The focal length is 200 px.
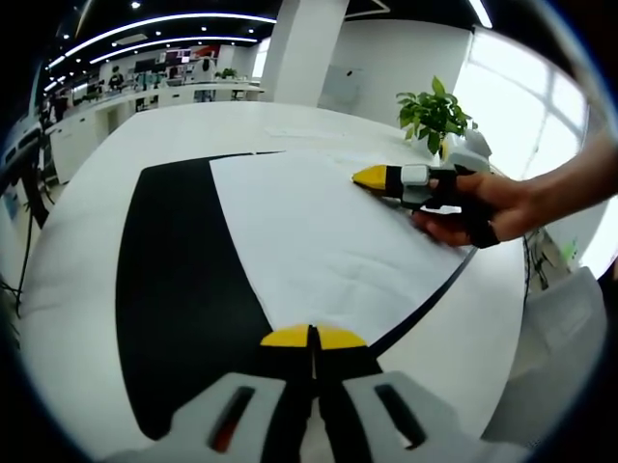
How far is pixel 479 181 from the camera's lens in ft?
0.532

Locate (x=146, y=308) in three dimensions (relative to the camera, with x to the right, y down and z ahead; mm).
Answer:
(-115, 53, 99)

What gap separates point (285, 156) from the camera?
0.313m

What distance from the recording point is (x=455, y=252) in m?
0.215

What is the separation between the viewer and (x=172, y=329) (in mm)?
97

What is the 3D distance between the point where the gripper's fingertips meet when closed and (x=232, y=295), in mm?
62

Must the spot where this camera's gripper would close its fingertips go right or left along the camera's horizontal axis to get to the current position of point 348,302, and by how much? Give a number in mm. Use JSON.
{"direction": "right", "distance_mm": 23}

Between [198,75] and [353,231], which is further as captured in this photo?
[198,75]

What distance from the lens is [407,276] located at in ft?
0.559

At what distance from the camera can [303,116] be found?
0.693 meters

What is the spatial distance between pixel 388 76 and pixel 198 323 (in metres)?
3.270

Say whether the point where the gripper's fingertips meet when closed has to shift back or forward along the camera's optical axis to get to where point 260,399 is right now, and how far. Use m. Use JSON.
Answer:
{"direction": "back", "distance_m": 0.071}

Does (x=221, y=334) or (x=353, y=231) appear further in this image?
(x=353, y=231)

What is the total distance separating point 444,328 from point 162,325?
0.739ft

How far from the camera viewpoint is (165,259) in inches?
5.18

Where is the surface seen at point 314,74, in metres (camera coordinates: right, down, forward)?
(0.037, -2.239, 2.273)

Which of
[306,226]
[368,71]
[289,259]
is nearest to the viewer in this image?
[289,259]

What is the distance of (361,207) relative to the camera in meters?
0.241

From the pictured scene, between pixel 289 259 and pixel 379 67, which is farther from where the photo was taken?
pixel 379 67

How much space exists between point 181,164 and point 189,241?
0.547 ft

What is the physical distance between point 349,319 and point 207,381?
10.2cm

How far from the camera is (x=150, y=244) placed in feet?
0.447

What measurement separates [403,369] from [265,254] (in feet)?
0.462

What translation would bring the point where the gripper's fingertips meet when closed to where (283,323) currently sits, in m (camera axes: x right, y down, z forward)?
(-0.022, 0.001, 0.005)

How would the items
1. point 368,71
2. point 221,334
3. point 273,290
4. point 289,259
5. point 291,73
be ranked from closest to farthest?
point 221,334
point 273,290
point 289,259
point 291,73
point 368,71

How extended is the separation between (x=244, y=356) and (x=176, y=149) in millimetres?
343

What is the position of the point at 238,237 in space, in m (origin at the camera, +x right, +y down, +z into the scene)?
(-0.064, 0.005, 0.168)
